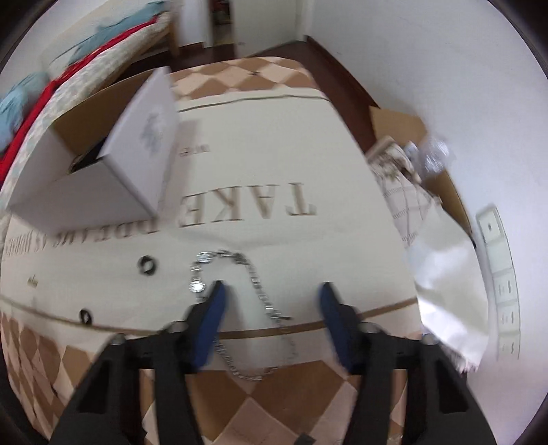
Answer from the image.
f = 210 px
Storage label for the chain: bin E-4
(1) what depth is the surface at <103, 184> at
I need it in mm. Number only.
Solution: 95
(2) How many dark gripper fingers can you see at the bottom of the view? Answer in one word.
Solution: Two
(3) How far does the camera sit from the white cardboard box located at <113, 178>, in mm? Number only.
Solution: 93
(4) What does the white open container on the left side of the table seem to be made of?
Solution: Cardboard
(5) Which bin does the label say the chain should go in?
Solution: The chain should go in bin E-4.
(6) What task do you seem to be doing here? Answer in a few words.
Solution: Picking up a thin chain
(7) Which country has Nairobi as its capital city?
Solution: Nairobi is the capital city of Kenya.
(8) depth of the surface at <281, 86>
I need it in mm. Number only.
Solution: 214
